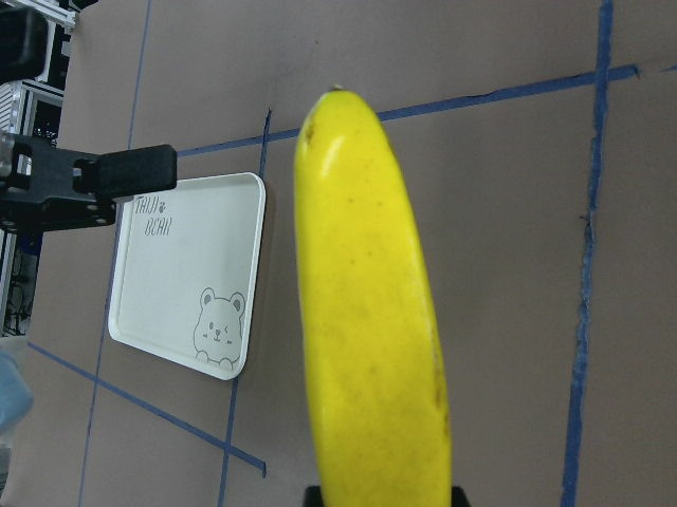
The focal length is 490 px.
<question>At what distance from the camera does point (496, 459) appear?</question>
<answer>Roughly 391 millimeters from the viewpoint.</answer>
<question>How much more remote from the camera is point (235, 179) than point (314, 367)?</question>
<answer>Point (235, 179) is 541 millimeters farther back.</answer>
<question>closest to cam between point (509, 445) and point (142, 486)?</question>
<answer>Going with point (509, 445).</answer>
<question>In terms of depth, which comes first from the camera: point (430, 360) or point (627, 179)?</question>
<answer>Point (430, 360) is the nearer one.</answer>
<question>Give me the direct distance from point (314, 367) to point (496, 459).</question>
<answer>Approximately 330 millimeters.</answer>
<question>Say how far point (142, 486) is from point (509, 445).</question>
<answer>591 millimeters or so.</answer>
